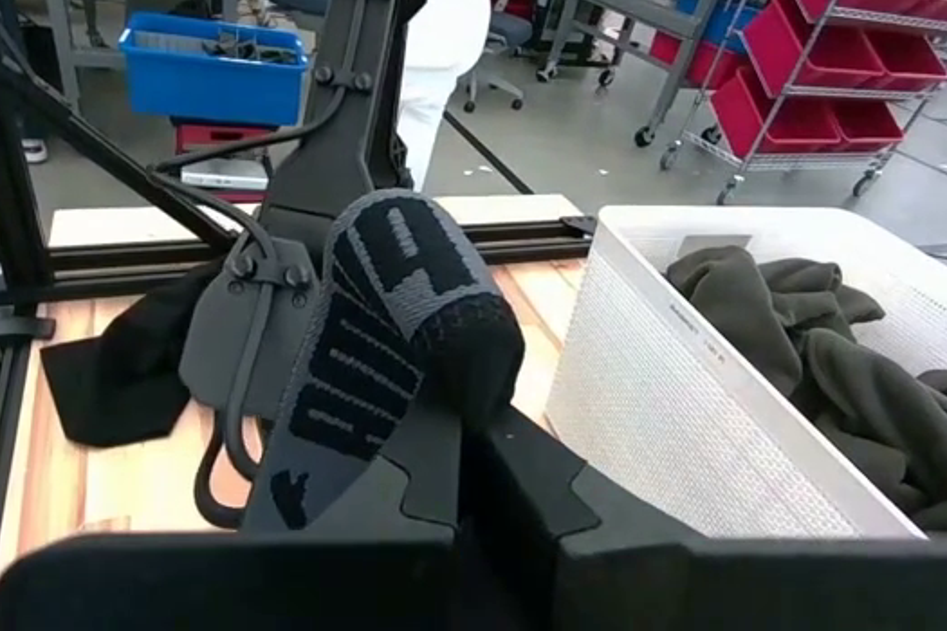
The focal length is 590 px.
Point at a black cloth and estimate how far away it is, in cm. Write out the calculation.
Position in the image: (119, 390)
Opposite edges: (125, 311), (179, 413)
Size in the image = sqrt((179 - 125)^2 + (413 - 311)^2) = 115 px
True size ≈ 10.0 cm
Depth = focal length * true size / size in the image = 590 * 10.0 / 115 = 51.3 cm
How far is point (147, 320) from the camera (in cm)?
51.0
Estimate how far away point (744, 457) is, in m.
0.347
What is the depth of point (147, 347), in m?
0.509
